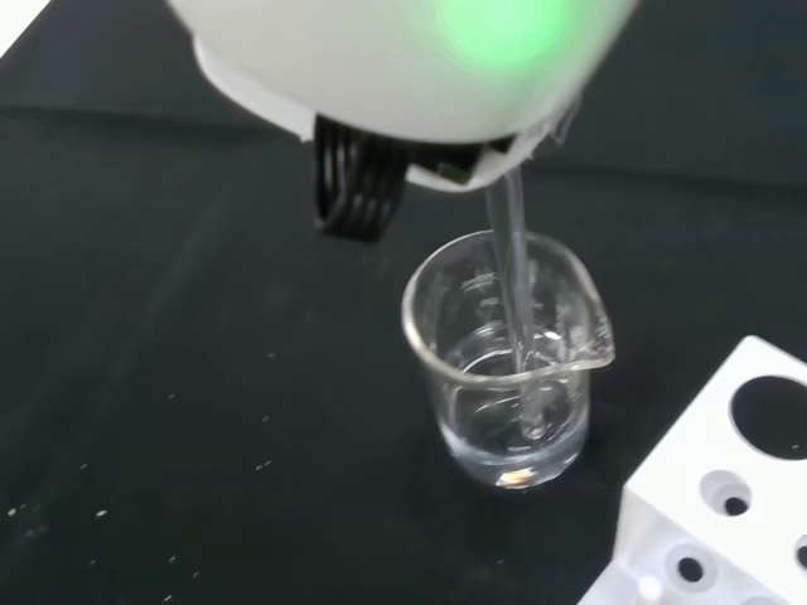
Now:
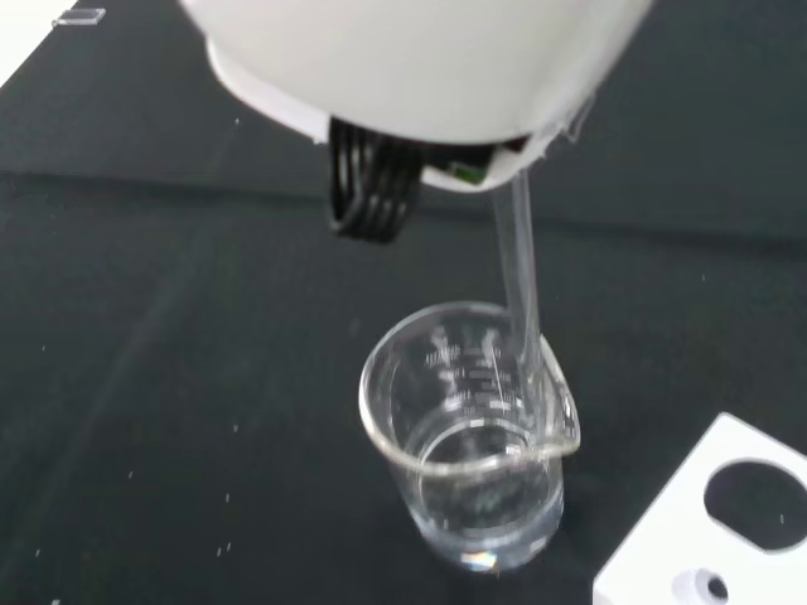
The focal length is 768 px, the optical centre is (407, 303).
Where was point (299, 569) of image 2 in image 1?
[335, 484]
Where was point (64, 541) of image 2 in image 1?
[112, 456]
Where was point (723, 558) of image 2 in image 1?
[746, 464]
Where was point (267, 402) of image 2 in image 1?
[304, 333]
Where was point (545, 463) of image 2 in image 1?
[576, 378]
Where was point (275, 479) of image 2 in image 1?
[312, 403]
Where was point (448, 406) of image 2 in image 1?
[481, 333]
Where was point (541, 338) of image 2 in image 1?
[577, 263]
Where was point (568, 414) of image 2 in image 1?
[601, 333]
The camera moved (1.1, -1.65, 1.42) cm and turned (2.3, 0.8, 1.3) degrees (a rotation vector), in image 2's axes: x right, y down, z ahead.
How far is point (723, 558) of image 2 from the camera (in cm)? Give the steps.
In image 1: (746, 464)
Lens distortion: small
Without the rotation = (746, 464) rotated by (-2.3, -0.8, -1.3) degrees = (740, 488)
Shift in y = 488 − 558 = -70 px
Pixels from centre = 488 − 303 = 185 px
Depth = (focal length × move down − pixels from centre × move ahead) ÷ shift = (768 × (-1.65) − 185 × 1.42) ÷ (-70) = (-1267.2 − 262.7) ÷ (-70) = -1529.9 ÷ (-70) = 21.9 cm
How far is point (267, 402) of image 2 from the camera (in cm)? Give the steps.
In image 1: (304, 333)
Lens distortion: small
Without the rotation = (304, 333) rotated by (-2.3, -0.8, -1.3) degrees = (294, 366)
Shift in y = 366 − 402 = -36 px
Pixels from centre = 366 − 303 = 63 px
Depth = (focal length × move down − pixels from centre × move ahead) ÷ shift = (768 × (-1.65) − 63 × 1.42) ÷ (-36) = (-1267.2 − 89.46) ÷ (-36) = -1356.66 ÷ (-36) = 37.7 cm
